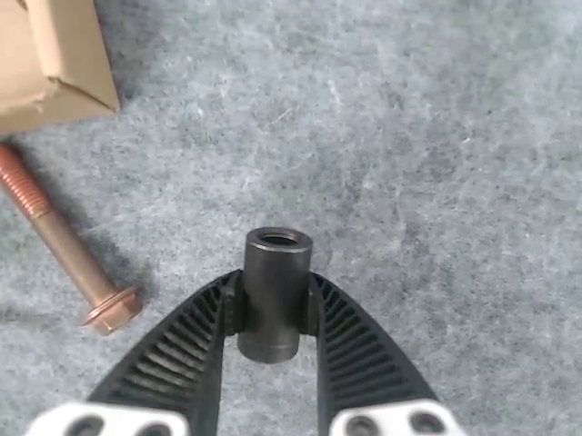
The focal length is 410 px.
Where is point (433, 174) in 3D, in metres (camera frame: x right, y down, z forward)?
(0.052, -0.014, 0.146)

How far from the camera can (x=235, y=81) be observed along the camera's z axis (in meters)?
0.14

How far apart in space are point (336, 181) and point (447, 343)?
7.3 centimetres

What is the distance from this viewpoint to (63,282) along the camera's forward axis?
152 millimetres

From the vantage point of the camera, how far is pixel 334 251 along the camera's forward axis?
0.15 meters

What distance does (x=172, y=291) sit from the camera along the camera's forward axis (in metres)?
0.15

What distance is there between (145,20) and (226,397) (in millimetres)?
139

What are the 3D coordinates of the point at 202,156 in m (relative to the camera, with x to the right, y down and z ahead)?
(-0.030, -0.021, 0.147)

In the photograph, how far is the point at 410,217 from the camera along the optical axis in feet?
0.49

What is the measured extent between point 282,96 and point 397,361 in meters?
0.10

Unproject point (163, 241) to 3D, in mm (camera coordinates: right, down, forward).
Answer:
(-45, 9, 150)

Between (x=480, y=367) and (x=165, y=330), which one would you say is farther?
(x=480, y=367)

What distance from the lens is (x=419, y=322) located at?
0.497ft

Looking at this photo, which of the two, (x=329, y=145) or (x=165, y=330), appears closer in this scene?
(x=165, y=330)

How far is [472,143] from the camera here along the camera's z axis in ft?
0.48

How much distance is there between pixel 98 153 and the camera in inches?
5.82

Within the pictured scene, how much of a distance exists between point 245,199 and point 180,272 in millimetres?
36

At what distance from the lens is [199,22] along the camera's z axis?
0.14 meters

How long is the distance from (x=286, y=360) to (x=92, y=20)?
0.12m
